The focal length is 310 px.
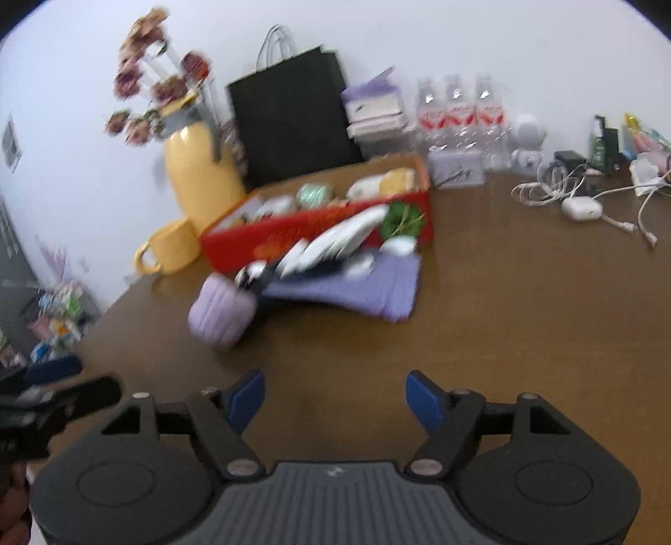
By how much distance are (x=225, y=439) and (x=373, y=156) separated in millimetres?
584

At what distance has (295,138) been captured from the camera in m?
0.570

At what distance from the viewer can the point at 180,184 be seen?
0.512 metres

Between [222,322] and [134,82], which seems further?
[134,82]

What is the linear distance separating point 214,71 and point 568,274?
83.0 cm

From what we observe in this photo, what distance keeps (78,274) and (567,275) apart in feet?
6.780

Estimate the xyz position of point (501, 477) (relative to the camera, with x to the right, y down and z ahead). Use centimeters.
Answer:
(3.2, 3.5, 4.8)

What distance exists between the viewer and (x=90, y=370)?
33.2cm

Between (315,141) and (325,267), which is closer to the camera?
(325,267)

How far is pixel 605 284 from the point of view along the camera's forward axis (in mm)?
218

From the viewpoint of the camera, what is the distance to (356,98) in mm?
476

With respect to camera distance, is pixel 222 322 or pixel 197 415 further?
pixel 222 322

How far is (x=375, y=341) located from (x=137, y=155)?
3.387ft

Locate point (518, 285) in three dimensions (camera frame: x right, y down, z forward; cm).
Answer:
(16.8, -1.4, 25.7)

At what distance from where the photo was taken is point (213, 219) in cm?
54.8

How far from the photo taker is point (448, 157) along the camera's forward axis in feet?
1.621

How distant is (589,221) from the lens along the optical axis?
30.9 cm
